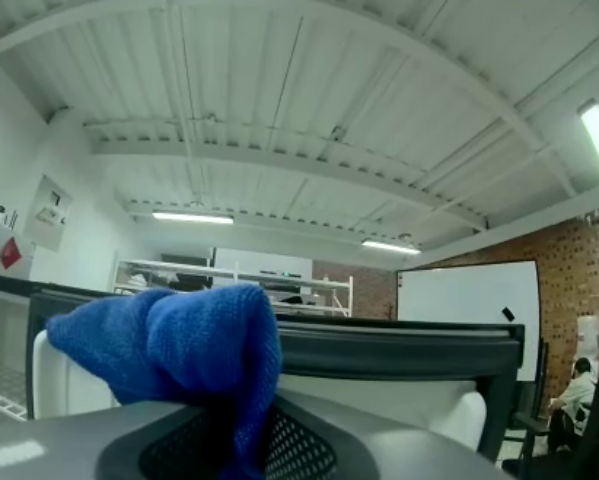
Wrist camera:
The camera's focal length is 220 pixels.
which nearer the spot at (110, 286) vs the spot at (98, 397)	the spot at (98, 397)
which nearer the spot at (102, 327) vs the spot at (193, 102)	the spot at (102, 327)
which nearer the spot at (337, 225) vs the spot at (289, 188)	the spot at (289, 188)
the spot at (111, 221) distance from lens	8.3ft
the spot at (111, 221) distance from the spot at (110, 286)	3.4ft
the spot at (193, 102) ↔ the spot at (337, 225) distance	9.5ft
